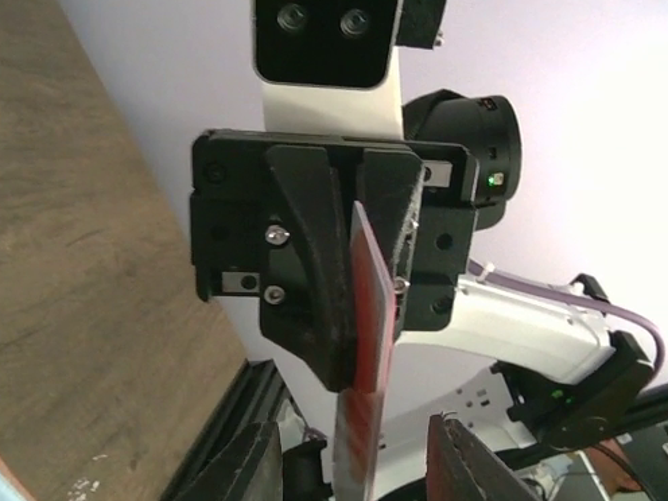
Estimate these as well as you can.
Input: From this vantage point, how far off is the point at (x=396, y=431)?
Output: 489 millimeters
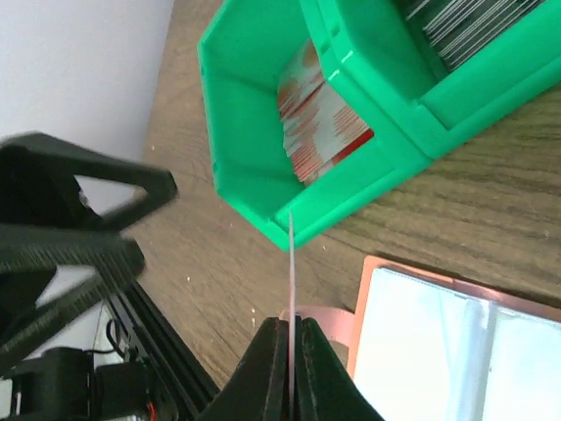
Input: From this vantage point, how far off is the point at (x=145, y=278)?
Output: 569 millimeters
